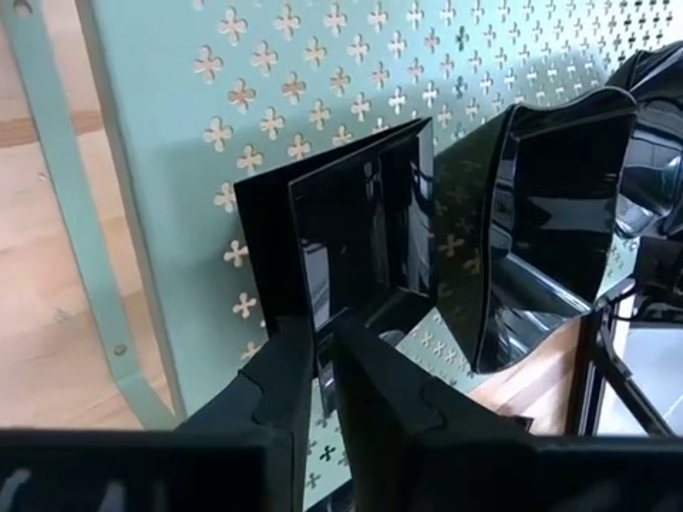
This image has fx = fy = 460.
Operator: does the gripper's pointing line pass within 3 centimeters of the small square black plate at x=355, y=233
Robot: yes
